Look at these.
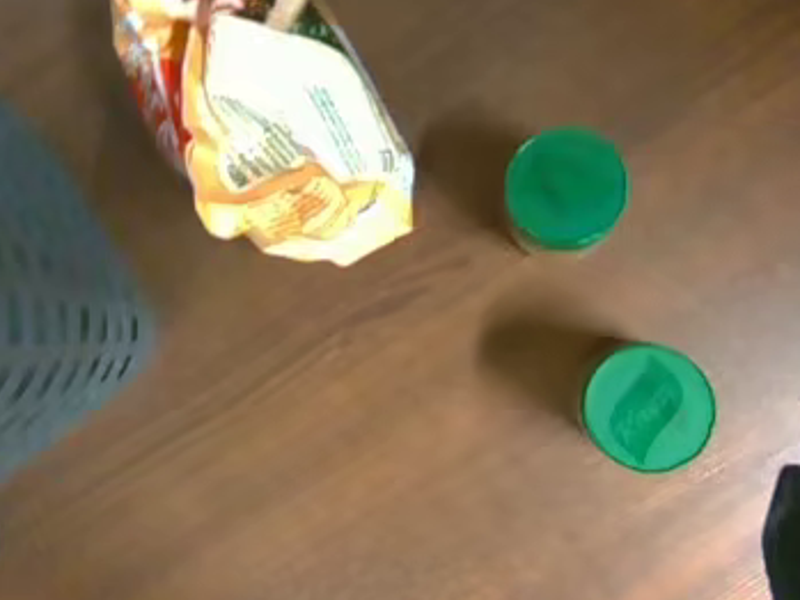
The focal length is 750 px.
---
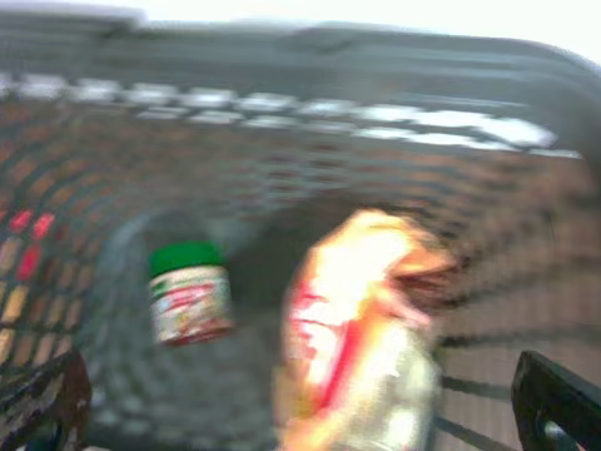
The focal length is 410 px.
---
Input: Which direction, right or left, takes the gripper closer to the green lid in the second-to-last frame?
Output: Right.
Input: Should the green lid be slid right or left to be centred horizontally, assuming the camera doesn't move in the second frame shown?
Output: Right.
